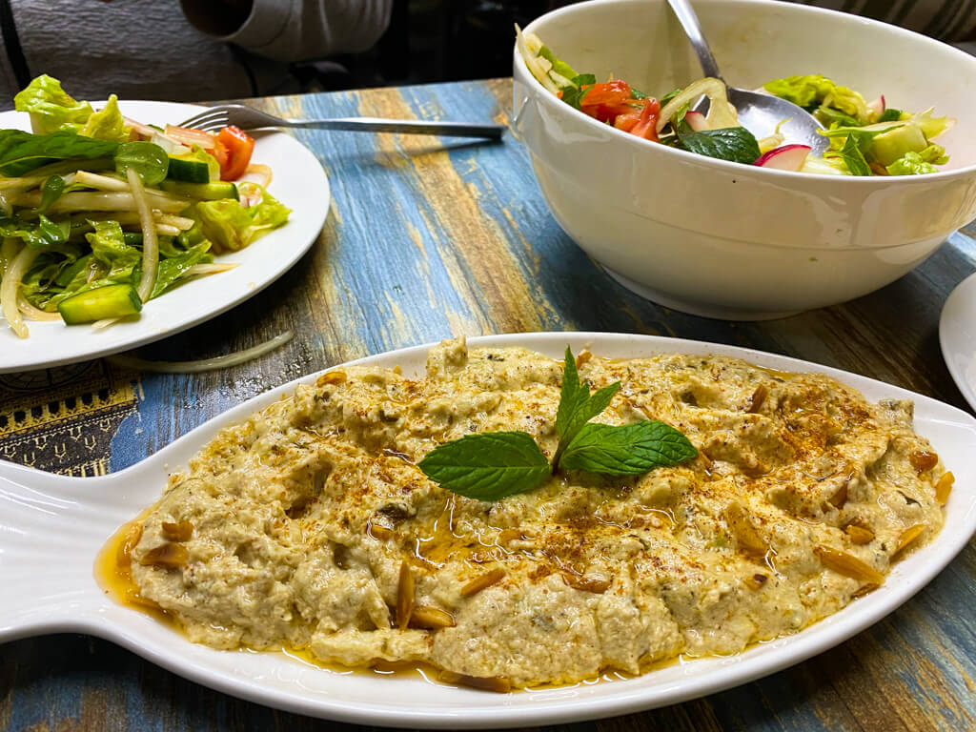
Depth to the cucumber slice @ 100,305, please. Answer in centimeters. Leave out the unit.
41.2
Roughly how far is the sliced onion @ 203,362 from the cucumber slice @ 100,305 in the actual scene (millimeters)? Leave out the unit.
47
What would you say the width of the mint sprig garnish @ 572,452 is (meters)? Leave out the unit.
0.041
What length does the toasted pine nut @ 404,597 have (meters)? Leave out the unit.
0.022
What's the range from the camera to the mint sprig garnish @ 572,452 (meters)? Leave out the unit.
0.339
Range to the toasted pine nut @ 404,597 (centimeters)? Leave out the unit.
31.2
